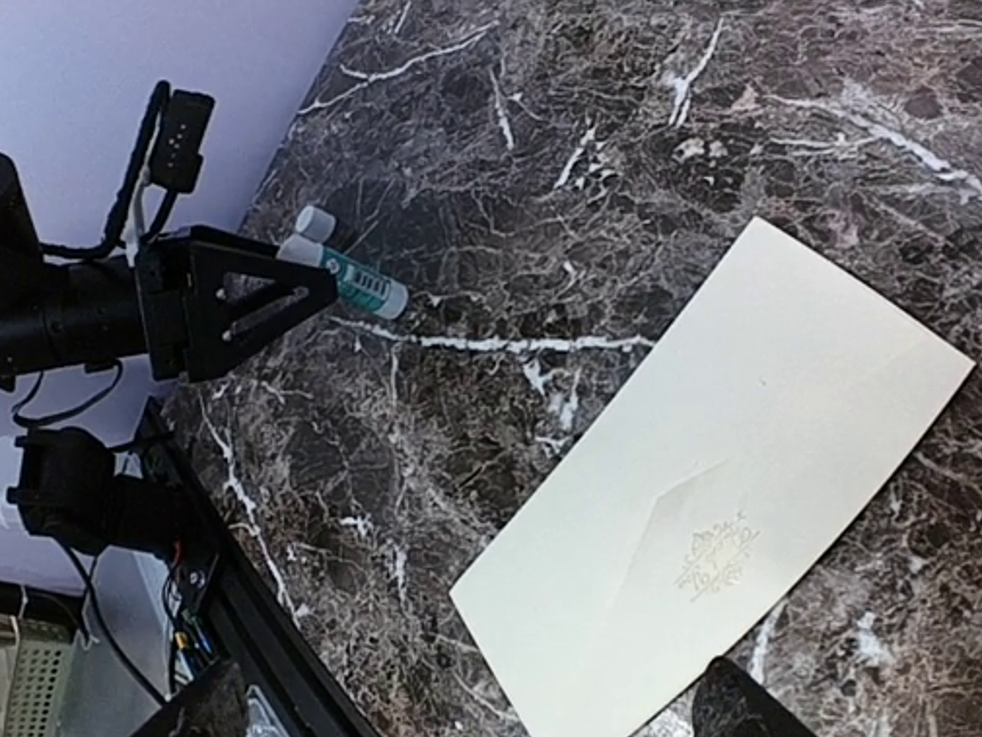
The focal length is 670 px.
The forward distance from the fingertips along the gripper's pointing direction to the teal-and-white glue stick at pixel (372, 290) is 304 mm.
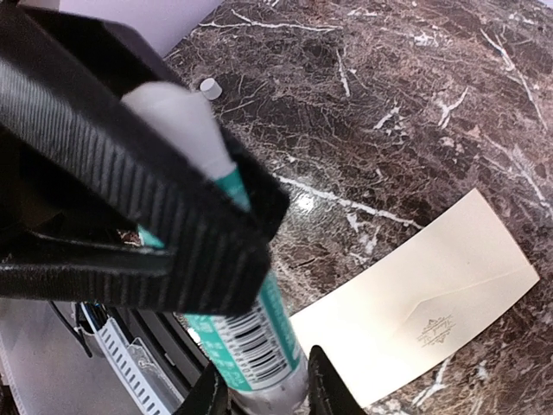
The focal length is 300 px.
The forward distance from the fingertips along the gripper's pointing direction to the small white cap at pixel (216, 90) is 355 mm.
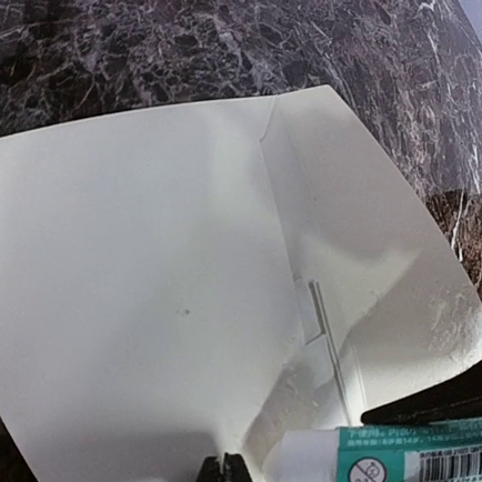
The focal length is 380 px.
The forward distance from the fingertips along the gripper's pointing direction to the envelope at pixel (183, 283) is 23 mm.
